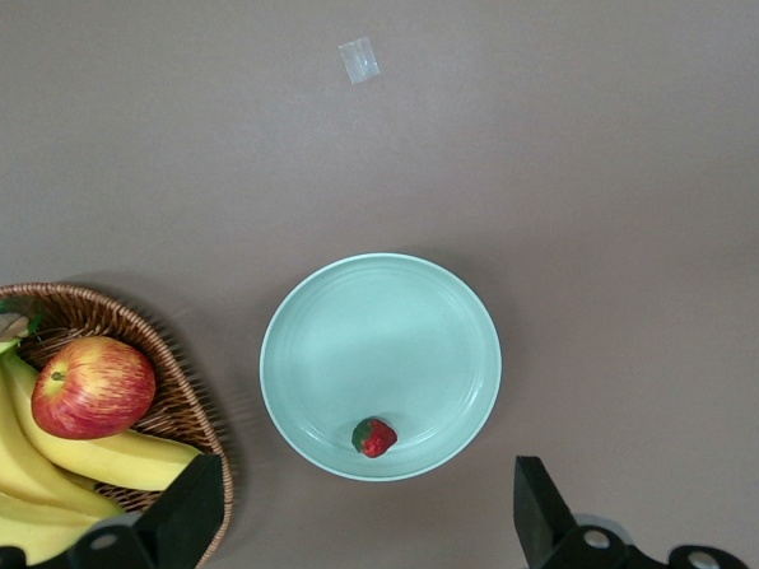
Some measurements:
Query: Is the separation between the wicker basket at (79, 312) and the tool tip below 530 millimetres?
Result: Yep.
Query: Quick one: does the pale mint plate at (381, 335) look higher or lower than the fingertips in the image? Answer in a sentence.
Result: In the image, the pale mint plate at (381, 335) appears higher than the fingertips.
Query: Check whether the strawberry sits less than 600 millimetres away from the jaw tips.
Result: Yep.
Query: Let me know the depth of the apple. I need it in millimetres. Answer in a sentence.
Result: From the viewpoint of this photo, the apple is 337 millimetres away.
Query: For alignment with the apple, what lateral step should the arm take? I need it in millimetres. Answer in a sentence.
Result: The sideways correction needed to align the end effector with the apple is 200 millimetres left.
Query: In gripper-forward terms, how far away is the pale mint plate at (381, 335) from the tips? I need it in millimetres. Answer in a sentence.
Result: Projected onto the approach axis, the distance from the fingertips to the pale mint plate comes to 256 millimetres.
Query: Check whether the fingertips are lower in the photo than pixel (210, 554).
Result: Nope.
